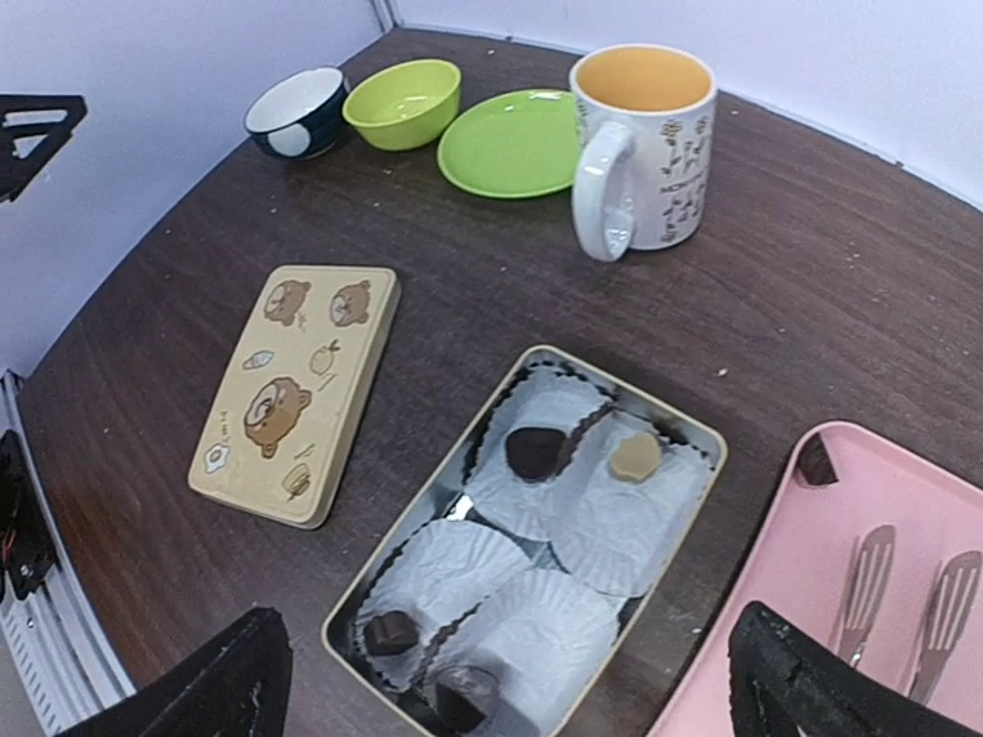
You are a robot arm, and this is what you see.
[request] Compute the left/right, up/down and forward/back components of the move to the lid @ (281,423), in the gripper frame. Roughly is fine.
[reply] 15 centimetres left; 8 centimetres down; 22 centimetres forward
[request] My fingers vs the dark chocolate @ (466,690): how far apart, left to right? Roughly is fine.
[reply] 2 centimetres left
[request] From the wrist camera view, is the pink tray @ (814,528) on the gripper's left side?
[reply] no
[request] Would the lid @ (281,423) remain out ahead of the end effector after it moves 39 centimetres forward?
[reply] no
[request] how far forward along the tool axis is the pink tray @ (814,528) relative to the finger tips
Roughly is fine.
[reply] 12 centimetres
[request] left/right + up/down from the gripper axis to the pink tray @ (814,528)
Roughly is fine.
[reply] 17 centimetres right; 9 centimetres down
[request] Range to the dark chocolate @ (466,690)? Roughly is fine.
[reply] 22 centimetres
